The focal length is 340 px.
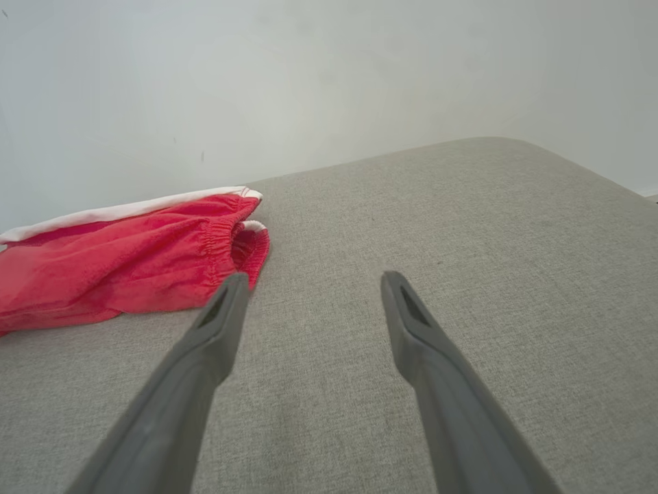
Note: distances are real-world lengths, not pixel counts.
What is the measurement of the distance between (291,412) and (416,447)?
6.1cm

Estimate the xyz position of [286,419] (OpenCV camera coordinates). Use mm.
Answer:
(-21, 85, 164)

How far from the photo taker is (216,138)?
531 millimetres

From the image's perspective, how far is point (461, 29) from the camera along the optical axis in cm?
49.4

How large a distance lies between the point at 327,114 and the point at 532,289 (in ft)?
1.40

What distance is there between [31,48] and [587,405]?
686mm

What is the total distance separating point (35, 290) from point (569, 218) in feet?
1.26

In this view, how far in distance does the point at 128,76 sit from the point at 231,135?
0.16 m

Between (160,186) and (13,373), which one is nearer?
(13,373)

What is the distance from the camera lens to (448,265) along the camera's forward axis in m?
0.23

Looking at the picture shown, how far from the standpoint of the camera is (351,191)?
0.34m

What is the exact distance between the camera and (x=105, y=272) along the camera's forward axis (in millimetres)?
204

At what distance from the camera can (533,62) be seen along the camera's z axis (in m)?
0.53

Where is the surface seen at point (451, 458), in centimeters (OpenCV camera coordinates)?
(2.3, 4.0, 6.2)

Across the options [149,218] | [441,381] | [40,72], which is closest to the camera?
[441,381]

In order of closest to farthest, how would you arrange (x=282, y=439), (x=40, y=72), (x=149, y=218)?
(x=282, y=439), (x=149, y=218), (x=40, y=72)

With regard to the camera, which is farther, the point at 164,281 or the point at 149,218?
the point at 149,218

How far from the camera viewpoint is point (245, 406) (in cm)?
17.1

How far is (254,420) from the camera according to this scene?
0.17m

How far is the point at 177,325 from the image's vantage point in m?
0.22

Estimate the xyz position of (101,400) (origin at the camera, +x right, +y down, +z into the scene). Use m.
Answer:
(-0.127, 0.085, 0.181)

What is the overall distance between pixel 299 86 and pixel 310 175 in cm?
19.2
